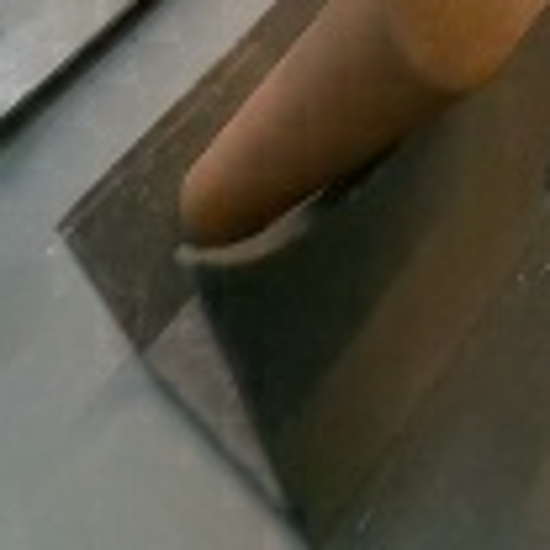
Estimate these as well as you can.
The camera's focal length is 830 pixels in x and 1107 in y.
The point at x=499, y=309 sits 0.226 m from the camera.
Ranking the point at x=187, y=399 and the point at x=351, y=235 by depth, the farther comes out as the point at x=187, y=399.
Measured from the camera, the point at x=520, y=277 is 0.229 m away.
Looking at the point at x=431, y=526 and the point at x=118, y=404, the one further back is the point at x=118, y=404.
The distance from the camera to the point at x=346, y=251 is 0.184 m.
